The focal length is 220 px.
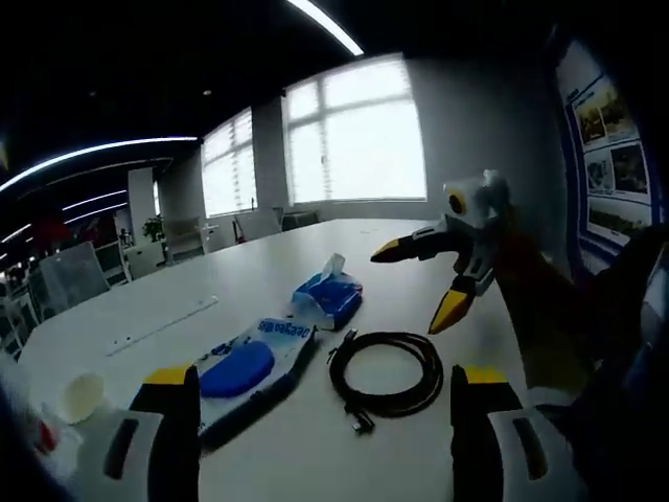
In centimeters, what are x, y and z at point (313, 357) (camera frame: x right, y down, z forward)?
(-2.3, 11.8, 26.9)

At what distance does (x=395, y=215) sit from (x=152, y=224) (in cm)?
347.0

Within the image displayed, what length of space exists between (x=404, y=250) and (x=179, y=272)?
31.43 inches

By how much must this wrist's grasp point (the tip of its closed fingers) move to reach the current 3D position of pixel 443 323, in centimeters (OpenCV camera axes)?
(10.5, 0.2, 5.4)

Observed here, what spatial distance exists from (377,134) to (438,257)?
192.7 centimetres

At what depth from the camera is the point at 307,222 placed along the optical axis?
2475 millimetres

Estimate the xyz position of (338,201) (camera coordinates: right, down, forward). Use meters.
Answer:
(0.079, -0.735, 2.470)

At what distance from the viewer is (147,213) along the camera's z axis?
415.6cm

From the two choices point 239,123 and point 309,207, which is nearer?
point 309,207

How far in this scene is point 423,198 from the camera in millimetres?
1956

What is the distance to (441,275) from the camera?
497 millimetres

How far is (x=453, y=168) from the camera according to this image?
166.9cm

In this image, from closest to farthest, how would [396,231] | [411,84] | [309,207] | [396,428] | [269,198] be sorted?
[396,428] < [396,231] < [411,84] < [309,207] < [269,198]

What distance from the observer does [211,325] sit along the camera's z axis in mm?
346

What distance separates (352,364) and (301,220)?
7.382 feet

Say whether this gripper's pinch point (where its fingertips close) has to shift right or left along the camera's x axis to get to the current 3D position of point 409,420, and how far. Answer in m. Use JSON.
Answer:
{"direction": "right", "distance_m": 0.075}

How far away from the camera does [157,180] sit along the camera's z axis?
15.022 feet

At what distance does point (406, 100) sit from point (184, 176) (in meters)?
4.98

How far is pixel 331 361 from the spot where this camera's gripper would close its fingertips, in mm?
129

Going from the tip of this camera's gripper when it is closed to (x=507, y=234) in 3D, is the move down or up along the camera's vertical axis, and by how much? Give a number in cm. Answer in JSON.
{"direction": "up", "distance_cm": 8.8}

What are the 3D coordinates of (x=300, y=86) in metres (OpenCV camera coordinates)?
(-0.418, -2.442, 2.267)

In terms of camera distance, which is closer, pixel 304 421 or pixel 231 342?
pixel 304 421

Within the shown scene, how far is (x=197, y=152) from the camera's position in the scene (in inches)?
147.44

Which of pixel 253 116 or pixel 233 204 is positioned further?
pixel 233 204

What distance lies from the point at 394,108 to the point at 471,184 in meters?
2.27

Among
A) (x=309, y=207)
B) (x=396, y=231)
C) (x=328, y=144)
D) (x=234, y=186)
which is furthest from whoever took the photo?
(x=234, y=186)

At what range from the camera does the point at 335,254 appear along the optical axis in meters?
0.39
